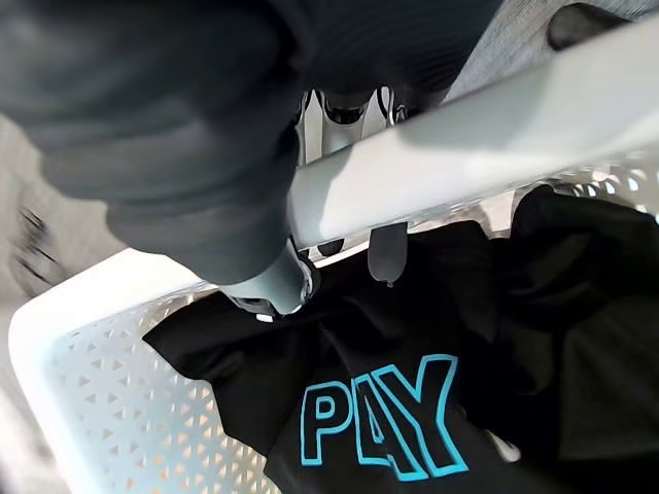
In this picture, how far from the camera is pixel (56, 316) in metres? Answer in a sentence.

I'd estimate 0.137 metres.

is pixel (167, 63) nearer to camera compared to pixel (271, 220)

Yes.

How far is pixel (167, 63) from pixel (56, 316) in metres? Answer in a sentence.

That's roughly 0.143 metres.

